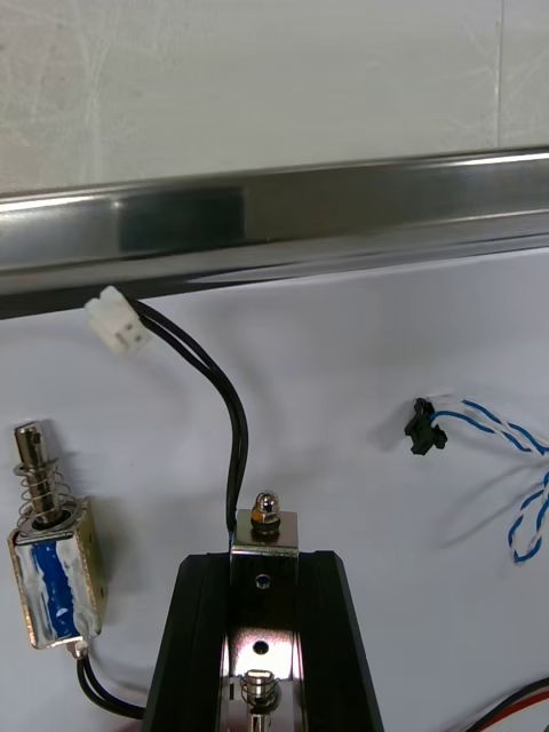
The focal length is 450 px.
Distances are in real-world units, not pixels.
How far off is the spot at <217, 484> from the spot at <268, 289>? 52 mm
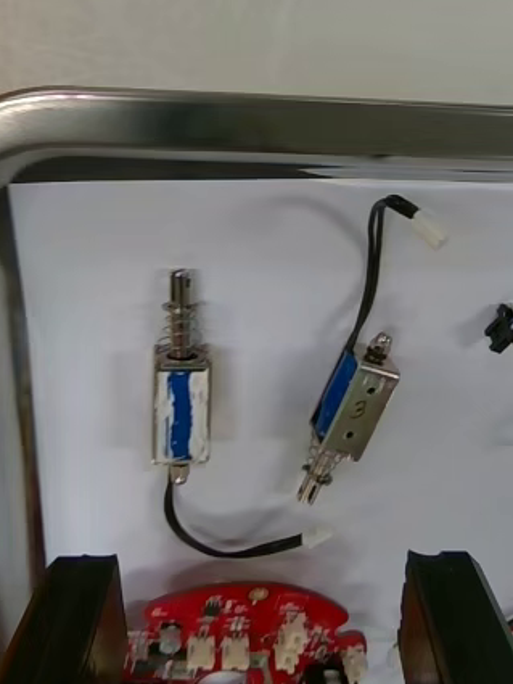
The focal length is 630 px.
How far off is the spot at <433, 272> from the spot at <161, 362>? 81 mm
